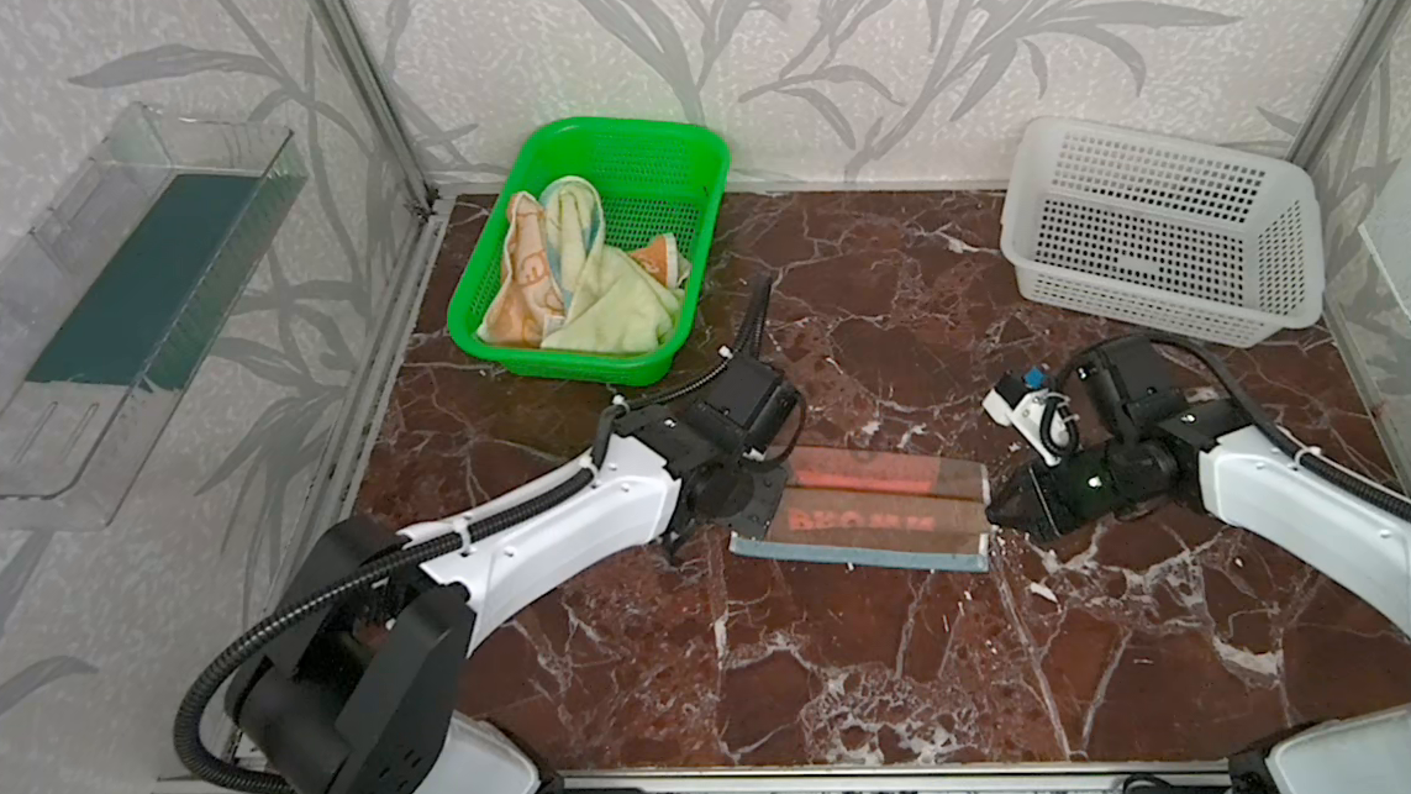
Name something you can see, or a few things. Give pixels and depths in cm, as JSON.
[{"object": "yellow green towel", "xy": [612, 301], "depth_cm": 103.8}, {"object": "green plastic basket", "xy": [589, 262], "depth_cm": 106.6}, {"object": "peach patterned towel", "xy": [527, 303], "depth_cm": 103.4}, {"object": "white plastic basket", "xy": [1220, 243], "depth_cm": 117.5}]
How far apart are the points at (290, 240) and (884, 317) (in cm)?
67.5
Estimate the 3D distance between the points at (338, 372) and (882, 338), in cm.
65.1
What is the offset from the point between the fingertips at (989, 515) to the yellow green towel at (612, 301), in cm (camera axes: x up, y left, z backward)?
19.7, 39.7, -17.4
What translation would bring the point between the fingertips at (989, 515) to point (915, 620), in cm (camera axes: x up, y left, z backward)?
-10.4, 6.9, -1.2
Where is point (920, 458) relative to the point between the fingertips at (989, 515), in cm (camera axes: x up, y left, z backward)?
3.0, 5.3, -11.5
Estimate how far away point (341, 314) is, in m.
1.091
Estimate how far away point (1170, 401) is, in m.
0.721
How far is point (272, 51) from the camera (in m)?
0.959
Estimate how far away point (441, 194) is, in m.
1.266
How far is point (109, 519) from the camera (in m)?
0.586
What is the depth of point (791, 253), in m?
1.178
